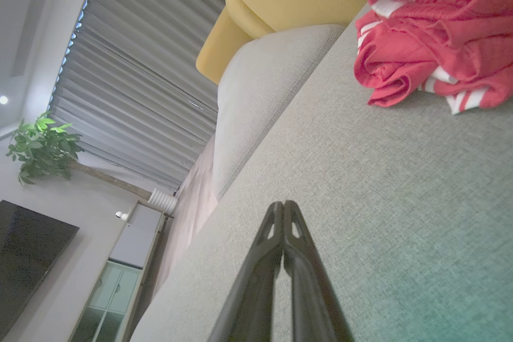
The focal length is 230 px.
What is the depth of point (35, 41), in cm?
261.8
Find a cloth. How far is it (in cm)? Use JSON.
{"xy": [465, 50], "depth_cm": 12.0}
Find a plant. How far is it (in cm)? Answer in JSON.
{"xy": [45, 147], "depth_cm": 252.7}
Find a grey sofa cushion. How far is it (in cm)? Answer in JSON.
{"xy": [273, 64], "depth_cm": 65.1}
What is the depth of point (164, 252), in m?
2.62
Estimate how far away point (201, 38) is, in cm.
302.8
